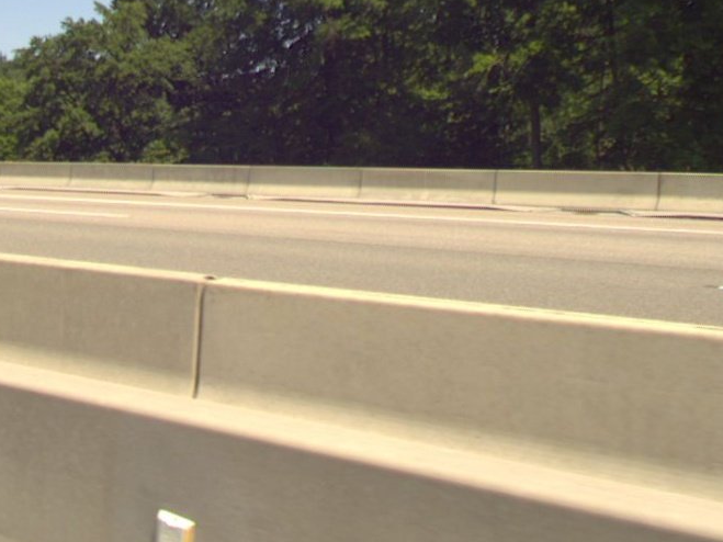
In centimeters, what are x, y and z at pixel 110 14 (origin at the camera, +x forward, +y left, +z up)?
(6712, 1584, 1567)

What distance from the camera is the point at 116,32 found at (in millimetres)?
66258

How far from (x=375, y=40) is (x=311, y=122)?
21.4 ft

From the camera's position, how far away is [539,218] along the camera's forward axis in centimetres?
2128

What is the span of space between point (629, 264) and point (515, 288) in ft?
9.97

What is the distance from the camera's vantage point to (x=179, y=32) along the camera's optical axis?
7338 centimetres

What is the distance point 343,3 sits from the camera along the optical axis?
61961mm

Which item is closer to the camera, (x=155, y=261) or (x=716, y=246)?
(x=155, y=261)

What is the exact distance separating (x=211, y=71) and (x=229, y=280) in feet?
203

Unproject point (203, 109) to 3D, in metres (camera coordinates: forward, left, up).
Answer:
(69.87, 10.20, 10.10)

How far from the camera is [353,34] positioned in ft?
190

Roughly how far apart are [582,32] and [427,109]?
1195cm

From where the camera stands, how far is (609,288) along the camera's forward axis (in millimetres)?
11456

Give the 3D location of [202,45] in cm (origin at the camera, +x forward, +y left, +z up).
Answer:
(6778, 995, 1377)

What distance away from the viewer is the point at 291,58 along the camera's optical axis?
206 ft

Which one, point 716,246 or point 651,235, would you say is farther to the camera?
point 651,235

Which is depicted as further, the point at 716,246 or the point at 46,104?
the point at 46,104

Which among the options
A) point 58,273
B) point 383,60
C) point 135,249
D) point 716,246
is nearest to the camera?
point 58,273

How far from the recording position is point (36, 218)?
1899cm

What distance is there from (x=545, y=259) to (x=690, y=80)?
32.8m

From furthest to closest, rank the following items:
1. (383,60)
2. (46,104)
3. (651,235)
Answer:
1. (46,104)
2. (383,60)
3. (651,235)

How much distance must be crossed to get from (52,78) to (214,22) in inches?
470

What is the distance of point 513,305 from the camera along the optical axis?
10047mm
